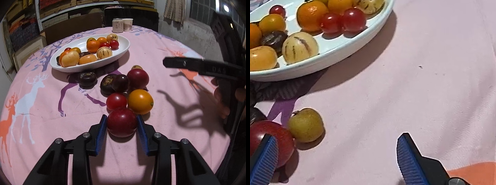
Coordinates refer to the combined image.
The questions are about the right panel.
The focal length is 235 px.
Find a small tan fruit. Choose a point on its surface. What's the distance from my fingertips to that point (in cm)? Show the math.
Where the fingertips would meet: at (340, 143), depth: about 12.9 cm
Small tan fruit: at (305, 124), depth: about 18.1 cm
Ahead = object depth - fingertip depth = 18.1 - 12.9 = 5.2 cm
Right of the fingertips: about -2.7 cm
Down from the fingertips: about 0.0 cm
Total distance = sqrt(ahead^2 + right^2 + down^2) = sqrt(5.2^2 + (-2.7)^2 + 0.0^2) = 5.9 cm
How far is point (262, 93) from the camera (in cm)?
25.7
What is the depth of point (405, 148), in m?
0.104
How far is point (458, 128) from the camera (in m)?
0.150
